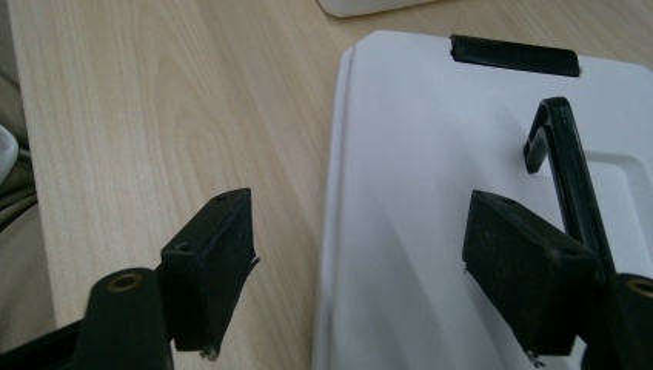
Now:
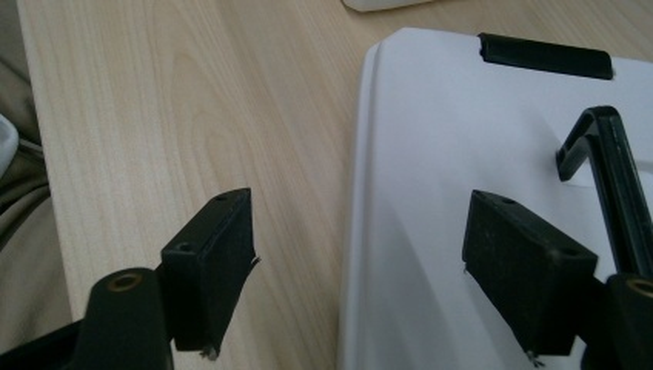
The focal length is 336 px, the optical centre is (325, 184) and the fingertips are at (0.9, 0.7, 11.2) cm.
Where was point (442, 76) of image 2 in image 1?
[414, 75]
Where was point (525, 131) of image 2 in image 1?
[495, 126]
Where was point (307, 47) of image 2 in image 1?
[287, 50]
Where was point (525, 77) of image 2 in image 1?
[495, 76]
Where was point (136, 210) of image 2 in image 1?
[119, 207]
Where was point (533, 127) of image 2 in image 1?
[502, 122]
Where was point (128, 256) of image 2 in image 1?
[110, 251]
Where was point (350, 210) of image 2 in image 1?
[325, 205]
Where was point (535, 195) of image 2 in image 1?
[506, 187]
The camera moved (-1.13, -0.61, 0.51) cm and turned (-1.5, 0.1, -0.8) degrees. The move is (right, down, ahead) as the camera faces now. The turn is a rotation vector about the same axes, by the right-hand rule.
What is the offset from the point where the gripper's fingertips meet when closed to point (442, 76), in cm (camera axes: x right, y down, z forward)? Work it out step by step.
Same point in image 1: (414, 75)
Lens distortion: small
Without the rotation = (414, 75) rotated by (1.5, -0.1, 0.8) degrees = (416, 67)
Shift in x = 416 - 442 = -26 px
Pixels from centre = 416 - 325 = 91 px
Depth = (focal length * move right - pixels from centre * move ahead) / shift = (336 * (-1.13) - 91 * 0.51) / (-26) = (-379.68 - 46.41) / (-26) = -426.09 / (-26) = 16.4 cm
Right of the camera = (x - centre x) * depth / focal length = (442 - 325) * 16.4 / 336 = 5.7 cm
Down from the camera = (y - centre y) * depth / focal length = (76 - 184) * 16.4 / 336 = -5.3 cm
Offset = (right, down, depth) - fingertips = (5.7, -5.3, 16.4) - (0.9, 0.7, 11.2) = (4.8, -6.0, 5.2) cm
Between the fingers? no
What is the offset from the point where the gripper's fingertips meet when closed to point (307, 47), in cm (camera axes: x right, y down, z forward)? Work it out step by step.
Same point in image 1: (287, 50)
Lens distortion: small
Without the rotation = (287, 50) rotated by (1.5, -0.1, 0.8) degrees = (288, 39)
Shift in x = 288 - 307 = -19 px
Pixels from centre = 288 - 325 = -37 px
Depth = (focal length * move right - pixels from centre * move ahead) / shift = (336 * (-1.13) - (-37) * 0.51) / (-19) = (-379.68 - (-18.87)) / (-19) = -360.81 / (-19) = 19.0 cm
Right of the camera = (x - centre x) * depth / focal length = (307 - 325) * 19.0 / 336 = -1.0 cm
Down from the camera = (y - centre y) * depth / focal length = (47 - 184) * 19.0 / 336 = -7.7 cm
Offset = (right, down, depth) - fingertips = (-1.0, -7.7, 19.0) - (0.9, 0.7, 11.2) = (-1.9, -8.4, 7.8) cm
Between the fingers? no
